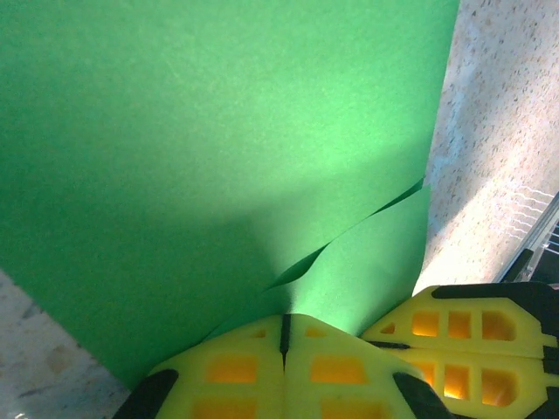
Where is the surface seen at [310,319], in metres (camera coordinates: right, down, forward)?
(0.008, 0.028, 0.084)

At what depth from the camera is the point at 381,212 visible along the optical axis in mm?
107

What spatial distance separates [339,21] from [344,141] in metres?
0.026

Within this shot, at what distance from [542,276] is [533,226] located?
34.6cm

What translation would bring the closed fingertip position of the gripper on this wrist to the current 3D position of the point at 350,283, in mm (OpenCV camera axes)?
(22, -10, 17)

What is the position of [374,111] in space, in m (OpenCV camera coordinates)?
(0.024, -0.025, 0.086)

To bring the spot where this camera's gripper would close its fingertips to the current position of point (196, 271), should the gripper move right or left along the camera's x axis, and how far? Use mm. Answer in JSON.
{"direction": "left", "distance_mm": 17}

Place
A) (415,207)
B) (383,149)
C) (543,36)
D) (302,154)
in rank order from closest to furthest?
(302,154) < (383,149) < (415,207) < (543,36)

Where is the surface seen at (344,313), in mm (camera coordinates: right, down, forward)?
(22, 36, 115)

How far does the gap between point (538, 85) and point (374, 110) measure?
0.507ft

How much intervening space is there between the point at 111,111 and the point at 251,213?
0.033m

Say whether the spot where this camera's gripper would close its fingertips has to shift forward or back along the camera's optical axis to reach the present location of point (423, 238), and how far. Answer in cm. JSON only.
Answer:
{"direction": "forward", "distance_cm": 4.4}

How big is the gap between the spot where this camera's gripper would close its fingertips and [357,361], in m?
0.029

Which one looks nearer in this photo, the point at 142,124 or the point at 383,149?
the point at 142,124

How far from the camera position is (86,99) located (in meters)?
0.042

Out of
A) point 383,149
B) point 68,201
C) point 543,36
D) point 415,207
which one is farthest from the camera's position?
point 543,36

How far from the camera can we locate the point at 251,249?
7.4cm

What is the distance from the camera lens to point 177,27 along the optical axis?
0.046 meters

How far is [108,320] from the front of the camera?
0.056 meters

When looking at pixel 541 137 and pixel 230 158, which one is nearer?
pixel 230 158

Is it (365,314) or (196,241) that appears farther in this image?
(365,314)

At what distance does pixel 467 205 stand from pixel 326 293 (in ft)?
0.383

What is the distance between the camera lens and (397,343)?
12.6 cm

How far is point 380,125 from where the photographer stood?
9.0cm

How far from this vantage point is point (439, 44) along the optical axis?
3.71 inches

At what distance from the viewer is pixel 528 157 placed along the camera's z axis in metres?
0.236

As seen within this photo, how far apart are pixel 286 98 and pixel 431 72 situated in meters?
0.057
